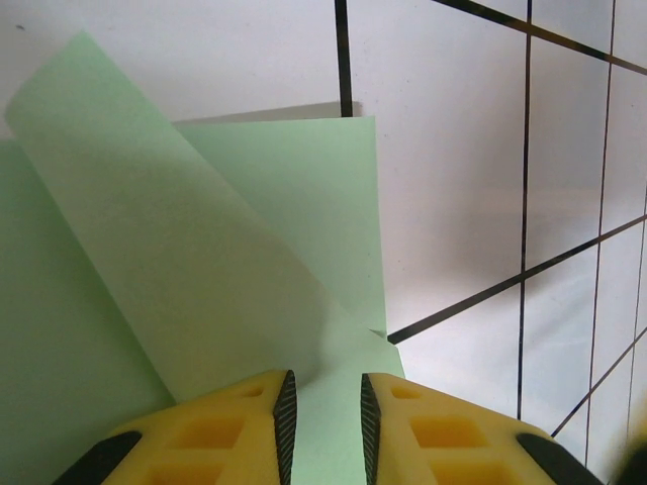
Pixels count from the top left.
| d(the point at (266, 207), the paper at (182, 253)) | 2.1 centimeters |
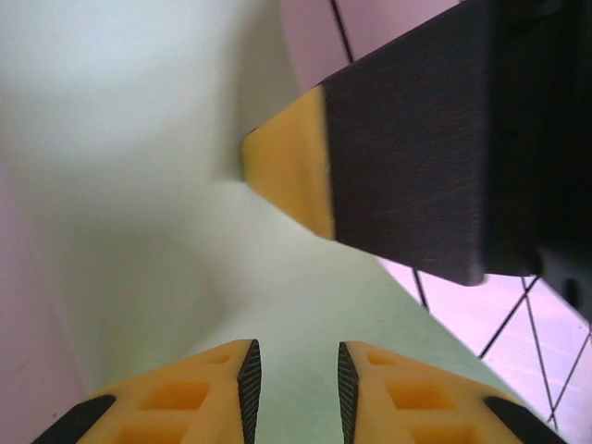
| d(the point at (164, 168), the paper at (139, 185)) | 0.8 centimeters |
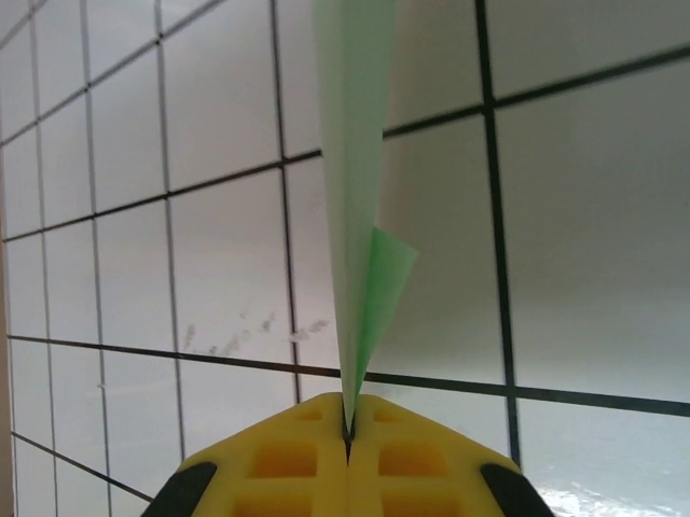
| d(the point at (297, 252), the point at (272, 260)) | 1.7 centimeters |
